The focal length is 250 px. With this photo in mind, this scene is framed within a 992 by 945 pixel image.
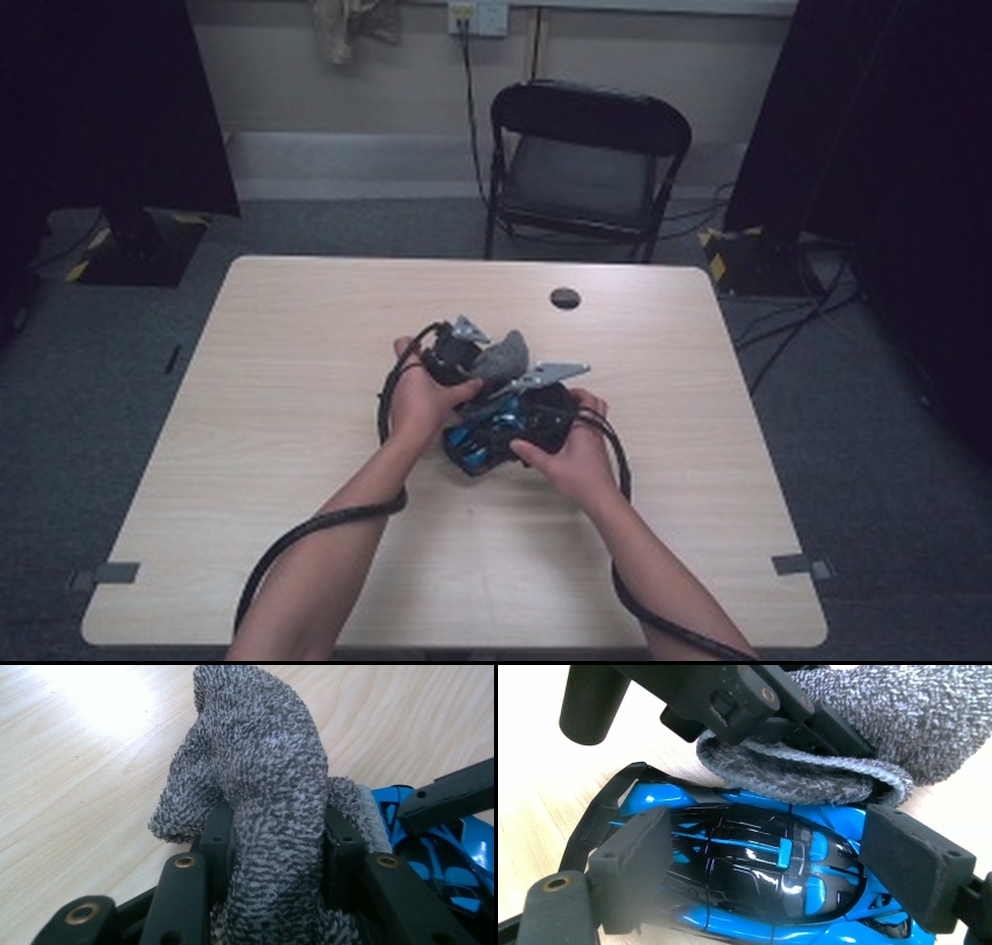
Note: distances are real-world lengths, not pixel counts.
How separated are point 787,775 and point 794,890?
1.80 inches

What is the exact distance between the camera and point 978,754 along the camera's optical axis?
149 millimetres

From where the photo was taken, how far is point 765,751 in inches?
3.69

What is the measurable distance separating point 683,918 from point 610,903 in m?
0.04

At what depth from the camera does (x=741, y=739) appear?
0.236 feet

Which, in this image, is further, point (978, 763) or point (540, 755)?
point (540, 755)

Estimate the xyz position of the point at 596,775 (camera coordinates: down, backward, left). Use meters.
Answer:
(-0.020, -0.169, 0.099)

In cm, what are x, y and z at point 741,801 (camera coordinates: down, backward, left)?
(-0.2, -11.4, 0.2)

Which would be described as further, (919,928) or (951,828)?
(951,828)

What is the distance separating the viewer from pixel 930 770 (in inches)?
4.28

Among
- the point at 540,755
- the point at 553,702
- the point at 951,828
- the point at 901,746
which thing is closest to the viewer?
the point at 901,746

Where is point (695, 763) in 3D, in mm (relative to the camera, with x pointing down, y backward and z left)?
(-27, -166, 32)

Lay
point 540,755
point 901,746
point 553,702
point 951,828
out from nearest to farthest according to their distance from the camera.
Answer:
1. point 901,746
2. point 951,828
3. point 540,755
4. point 553,702

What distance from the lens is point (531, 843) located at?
14.5cm

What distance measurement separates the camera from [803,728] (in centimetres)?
8.7

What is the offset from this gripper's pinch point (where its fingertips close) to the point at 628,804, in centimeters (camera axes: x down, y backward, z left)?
(-0.7, -0.4, 6.3)

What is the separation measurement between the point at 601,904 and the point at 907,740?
0.11 meters

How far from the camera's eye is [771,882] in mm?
90

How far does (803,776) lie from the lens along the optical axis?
0.338 ft

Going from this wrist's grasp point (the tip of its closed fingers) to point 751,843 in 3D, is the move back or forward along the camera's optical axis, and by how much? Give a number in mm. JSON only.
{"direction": "back", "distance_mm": 18}

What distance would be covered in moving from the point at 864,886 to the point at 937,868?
0.04 meters

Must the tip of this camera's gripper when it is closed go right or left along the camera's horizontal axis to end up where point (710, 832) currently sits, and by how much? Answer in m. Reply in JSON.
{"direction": "left", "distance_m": 0.022}

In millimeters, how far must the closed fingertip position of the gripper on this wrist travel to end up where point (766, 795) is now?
10

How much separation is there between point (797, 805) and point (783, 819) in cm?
1.2

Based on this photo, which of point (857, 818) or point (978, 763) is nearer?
point (857, 818)

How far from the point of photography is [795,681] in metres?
0.10

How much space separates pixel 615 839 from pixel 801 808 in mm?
75
